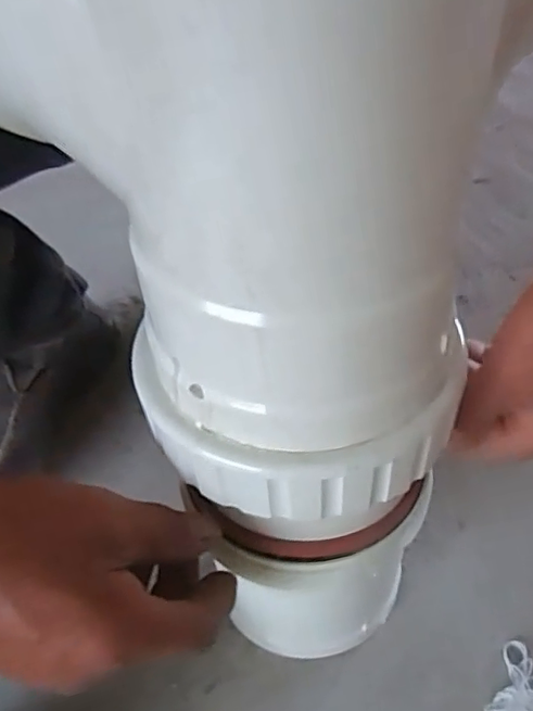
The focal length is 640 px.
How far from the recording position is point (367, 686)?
34.5 cm

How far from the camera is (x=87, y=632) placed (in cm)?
20.6

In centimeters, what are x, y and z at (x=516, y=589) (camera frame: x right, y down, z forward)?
(16.8, 15.7, 39.1)

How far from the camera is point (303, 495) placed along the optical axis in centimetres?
23.0

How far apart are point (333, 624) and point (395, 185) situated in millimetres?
271

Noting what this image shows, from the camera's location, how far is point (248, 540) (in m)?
0.283

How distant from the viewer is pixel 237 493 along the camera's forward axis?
0.239m

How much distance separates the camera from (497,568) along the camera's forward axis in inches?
15.88

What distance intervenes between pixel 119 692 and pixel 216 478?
0.205 m

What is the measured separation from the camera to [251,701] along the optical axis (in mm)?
346

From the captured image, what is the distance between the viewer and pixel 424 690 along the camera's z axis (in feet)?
1.112

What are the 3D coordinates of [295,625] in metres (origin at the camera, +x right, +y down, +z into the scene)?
(0.017, 0.164, 0.361)

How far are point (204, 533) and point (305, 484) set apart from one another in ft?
0.210

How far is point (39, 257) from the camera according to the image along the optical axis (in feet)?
1.505

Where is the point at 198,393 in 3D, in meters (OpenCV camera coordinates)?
(-0.023, 0.015, 0.227)

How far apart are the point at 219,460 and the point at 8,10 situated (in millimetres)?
135

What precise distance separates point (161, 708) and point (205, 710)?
26 millimetres
